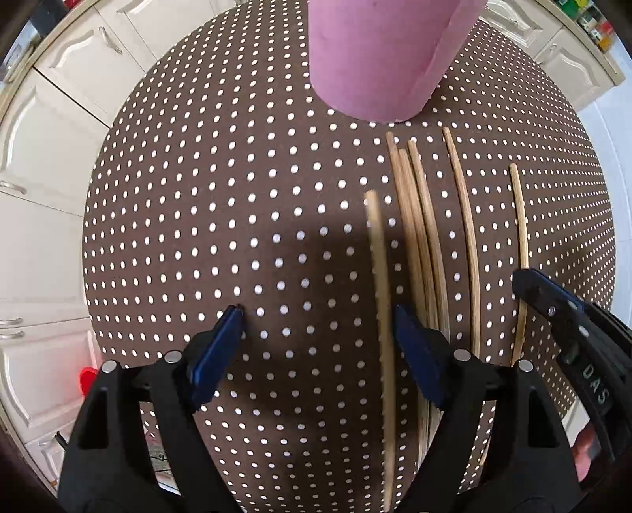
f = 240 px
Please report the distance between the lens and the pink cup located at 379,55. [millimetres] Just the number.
76
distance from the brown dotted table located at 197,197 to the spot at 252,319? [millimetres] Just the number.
72
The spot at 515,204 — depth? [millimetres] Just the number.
120
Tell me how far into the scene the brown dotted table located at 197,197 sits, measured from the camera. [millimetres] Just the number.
120
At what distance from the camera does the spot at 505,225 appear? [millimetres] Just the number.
119
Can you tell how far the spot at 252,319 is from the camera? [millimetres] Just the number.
113
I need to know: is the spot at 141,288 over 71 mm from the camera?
yes
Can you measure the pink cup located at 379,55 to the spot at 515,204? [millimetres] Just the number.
126
